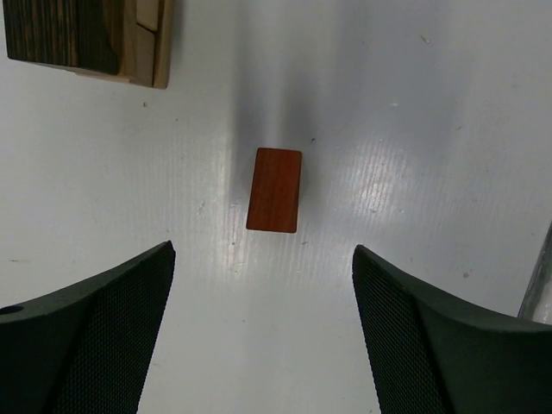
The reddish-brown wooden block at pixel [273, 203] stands 42 mm high.
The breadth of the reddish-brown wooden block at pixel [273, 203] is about 28 mm.
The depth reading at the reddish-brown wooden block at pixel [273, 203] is 198 mm.
